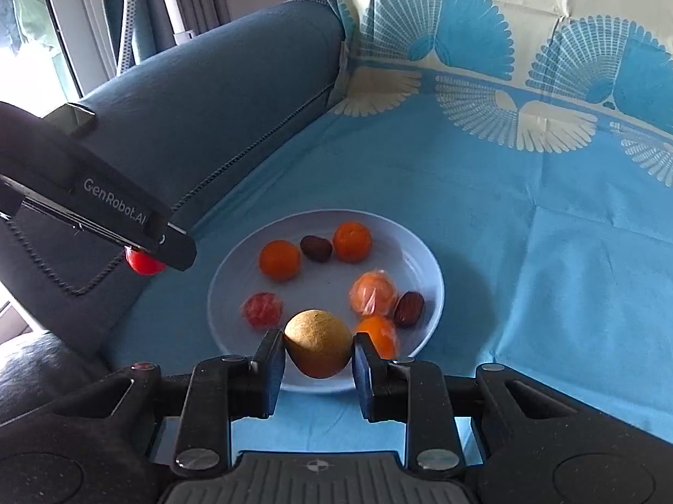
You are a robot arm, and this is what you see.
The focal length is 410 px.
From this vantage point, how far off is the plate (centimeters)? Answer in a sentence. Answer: The plate sits about 37.2 centimetres away.
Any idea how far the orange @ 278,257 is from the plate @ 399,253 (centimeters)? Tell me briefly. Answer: About 11.1 centimetres, straight-line.
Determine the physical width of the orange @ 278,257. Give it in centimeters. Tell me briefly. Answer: 3.9 centimetres wide.
